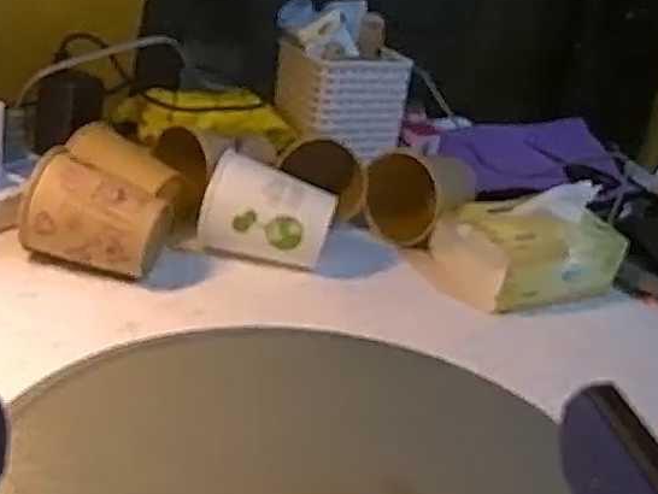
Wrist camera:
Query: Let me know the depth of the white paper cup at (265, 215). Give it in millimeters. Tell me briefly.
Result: The white paper cup at (265, 215) appears at a camera distance of 491 mm.
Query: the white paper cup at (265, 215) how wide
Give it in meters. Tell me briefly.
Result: Edge to edge, the white paper cup at (265, 215) spans 0.060 m.
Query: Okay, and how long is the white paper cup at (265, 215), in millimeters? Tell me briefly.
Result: The object referred to as the white paper cup at (265, 215) is roughly 85 mm long.
